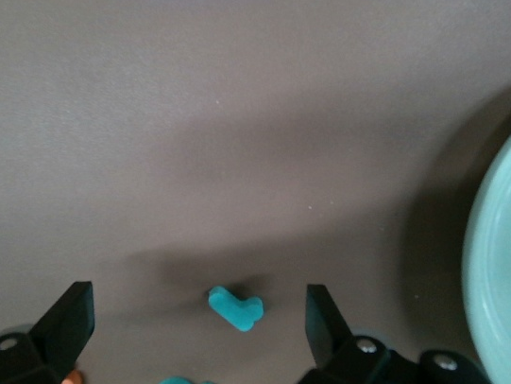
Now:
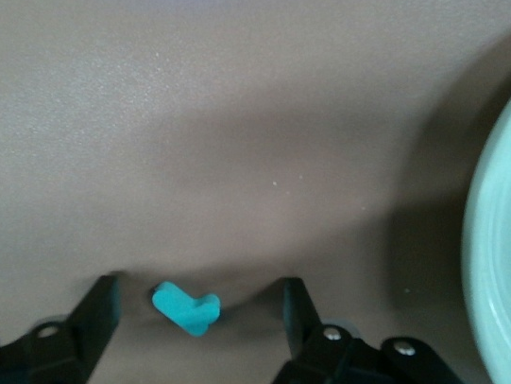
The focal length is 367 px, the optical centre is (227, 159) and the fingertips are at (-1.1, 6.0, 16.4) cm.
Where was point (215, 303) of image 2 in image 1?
[259, 304]
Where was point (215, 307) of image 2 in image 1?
[260, 308]
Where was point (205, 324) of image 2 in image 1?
[251, 321]
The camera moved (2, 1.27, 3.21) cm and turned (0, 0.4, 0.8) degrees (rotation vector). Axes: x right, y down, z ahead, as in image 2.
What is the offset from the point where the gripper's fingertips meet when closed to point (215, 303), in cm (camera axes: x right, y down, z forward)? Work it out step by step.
Same point in image 1: (259, 304)
Lens distortion: small
With the camera's turn undone = (259, 304) rotated by (0, -0.4, -0.8) degrees = (258, 303)
Parallax in x = 258 - 215 = 43 px
Pixels from centre = 258 - 227 = 31 px
Depth = (focal length · move right - pixels from centre · move ahead) / parallax = (367 · 2 - 31 · 3.21) / 43 = (734 - 99.51) / 43 = 634.49 / 43 = 14.8 cm
Right of the camera = (x - centre x) · depth / focal length = (215 - 227) · 14.8 / 367 = -0.5 cm
Down from the camera = (y - centre y) · depth / focal length = (303 - 159) · 14.8 / 367 = 5.8 cm
Offset = (right, down, depth) - fingertips = (-0.5, 5.8, 14.8) - (-1.1, 6.0, 16.4) = (0.6, -0.2, -1.6) cm
If I closed now, would that point be between the fingertips? yes
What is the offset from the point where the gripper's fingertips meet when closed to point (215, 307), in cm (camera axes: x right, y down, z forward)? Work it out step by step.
Same point in image 1: (260, 308)
Lens distortion: small
With the camera's turn undone = (260, 308) rotated by (0, -0.4, -0.8) degrees = (259, 307)
Parallax in x = 259 - 215 = 44 px
Pixels from centre = 259 - 227 = 32 px
Depth = (focal length · move right - pixels from centre · move ahead) / parallax = (367 · 2 - 32 · 3.21) / 44 = (734 - 102.72) / 44 = 631.28 / 44 = 14.3 cm
Right of the camera = (x - centre x) · depth / focal length = (215 - 227) · 14.3 / 367 = -0.5 cm
Down from the camera = (y - centre y) · depth / focal length = (307 - 159) · 14.3 / 367 = 5.8 cm
Offset = (right, down, depth) - fingertips = (-0.5, 5.8, 14.3) - (-1.1, 6.0, 16.4) = (0.6, -0.2, -2.1) cm
If I closed now, would that point be between the fingertips? yes
